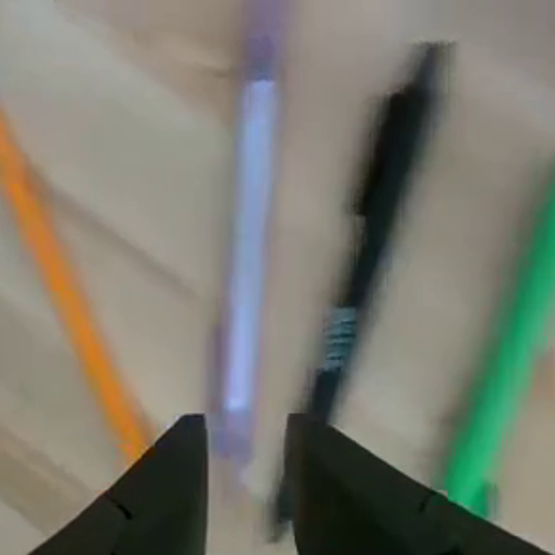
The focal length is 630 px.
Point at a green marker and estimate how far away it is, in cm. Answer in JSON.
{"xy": [529, 312], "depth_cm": 14.8}
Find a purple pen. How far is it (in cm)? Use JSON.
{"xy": [230, 423], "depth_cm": 21.0}
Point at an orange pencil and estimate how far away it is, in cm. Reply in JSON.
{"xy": [8, 169], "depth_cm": 21.9}
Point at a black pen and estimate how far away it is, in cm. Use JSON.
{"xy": [408, 111], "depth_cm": 14.4}
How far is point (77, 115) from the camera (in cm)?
20.2
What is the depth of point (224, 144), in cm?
18.3
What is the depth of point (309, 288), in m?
0.18
